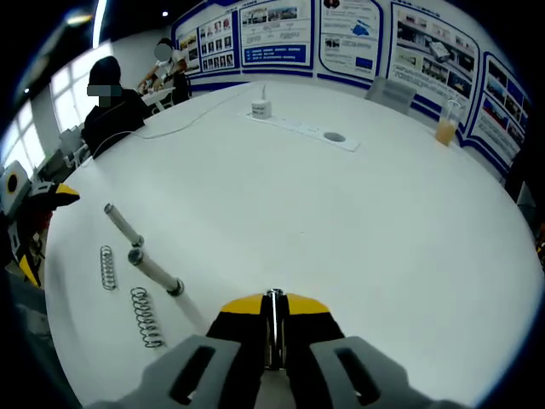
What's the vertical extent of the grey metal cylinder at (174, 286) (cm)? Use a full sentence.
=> As it sits, the grey metal cylinder at (174, 286) is 5.8 centimetres tall.
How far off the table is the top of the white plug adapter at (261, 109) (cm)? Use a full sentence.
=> The top of the white plug adapter at (261, 109) is 4.1 centimetres above the table.
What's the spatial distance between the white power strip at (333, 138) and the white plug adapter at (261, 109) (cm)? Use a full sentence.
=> The estimated distance from the white plug adapter at (261, 109) to the white power strip at (333, 138) is 16.3 centimetres.
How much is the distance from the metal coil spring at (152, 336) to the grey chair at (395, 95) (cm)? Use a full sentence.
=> distance from the metal coil spring at (152, 336) to the grey chair at (395, 95) is roughly 170.2 centimetres
